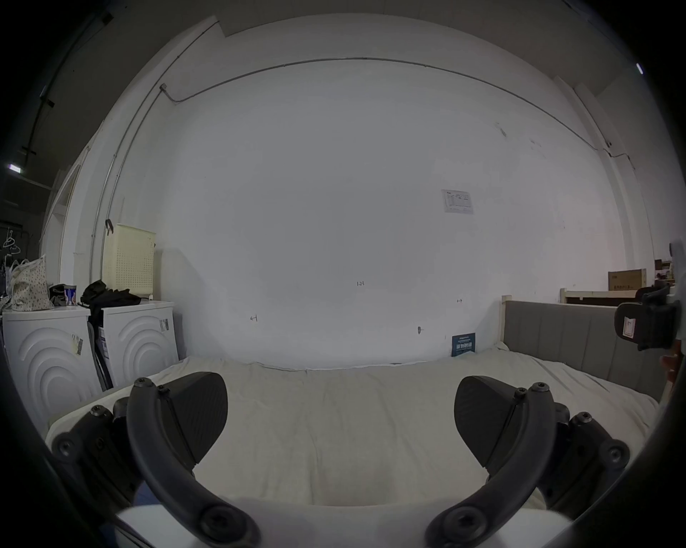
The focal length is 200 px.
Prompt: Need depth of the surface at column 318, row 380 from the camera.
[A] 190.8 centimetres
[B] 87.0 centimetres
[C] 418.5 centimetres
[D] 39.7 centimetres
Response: B

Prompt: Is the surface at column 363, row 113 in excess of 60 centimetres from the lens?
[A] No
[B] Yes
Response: B

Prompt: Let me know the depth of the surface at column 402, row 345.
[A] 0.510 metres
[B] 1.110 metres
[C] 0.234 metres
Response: B

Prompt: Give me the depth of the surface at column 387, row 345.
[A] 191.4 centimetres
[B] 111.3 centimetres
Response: B

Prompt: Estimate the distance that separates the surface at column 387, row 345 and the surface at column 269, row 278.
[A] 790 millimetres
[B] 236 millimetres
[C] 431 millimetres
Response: A

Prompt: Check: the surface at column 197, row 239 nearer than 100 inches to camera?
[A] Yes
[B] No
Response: A

